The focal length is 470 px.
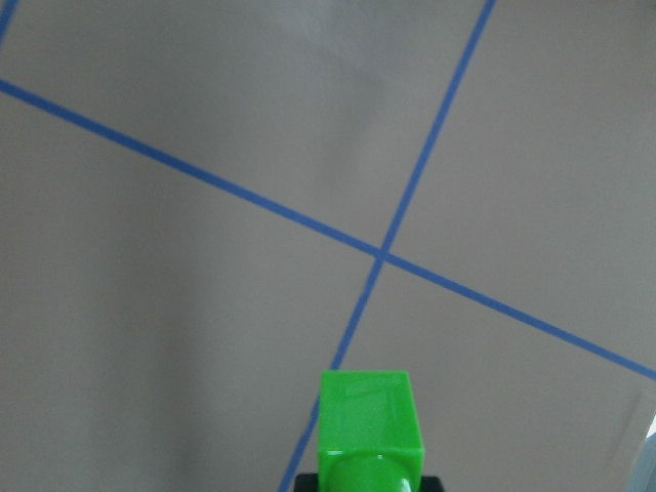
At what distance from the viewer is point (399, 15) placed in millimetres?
478

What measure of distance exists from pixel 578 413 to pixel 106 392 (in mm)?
521

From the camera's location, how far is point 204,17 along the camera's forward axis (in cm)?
44.4

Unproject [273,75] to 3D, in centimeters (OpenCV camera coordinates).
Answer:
(-5.4, -16.4, 46.0)

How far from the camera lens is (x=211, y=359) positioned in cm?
47.0

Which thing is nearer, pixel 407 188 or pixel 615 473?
pixel 407 188

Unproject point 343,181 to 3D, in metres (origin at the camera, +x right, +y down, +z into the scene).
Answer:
(0.015, -0.064, 0.481)

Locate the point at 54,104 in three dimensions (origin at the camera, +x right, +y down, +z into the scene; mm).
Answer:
(-247, -126, 425)

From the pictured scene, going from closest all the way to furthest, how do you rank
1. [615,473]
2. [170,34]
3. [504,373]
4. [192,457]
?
[170,34], [192,457], [504,373], [615,473]

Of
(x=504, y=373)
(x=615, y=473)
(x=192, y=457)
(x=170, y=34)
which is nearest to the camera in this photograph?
(x=170, y=34)

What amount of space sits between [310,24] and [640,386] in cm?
56.1

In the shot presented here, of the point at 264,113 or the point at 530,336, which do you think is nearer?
the point at 264,113

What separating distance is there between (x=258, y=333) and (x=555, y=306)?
334 millimetres

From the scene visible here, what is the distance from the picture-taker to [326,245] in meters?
0.483

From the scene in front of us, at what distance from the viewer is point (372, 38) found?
0.475 metres

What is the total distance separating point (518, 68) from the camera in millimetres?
507

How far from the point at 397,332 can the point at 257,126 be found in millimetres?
257

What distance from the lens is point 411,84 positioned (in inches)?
19.15

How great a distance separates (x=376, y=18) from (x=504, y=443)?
483 mm

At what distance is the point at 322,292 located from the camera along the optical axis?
1.596ft

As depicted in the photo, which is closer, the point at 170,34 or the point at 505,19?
the point at 170,34

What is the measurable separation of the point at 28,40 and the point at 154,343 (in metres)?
0.296

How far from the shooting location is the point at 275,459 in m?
0.491
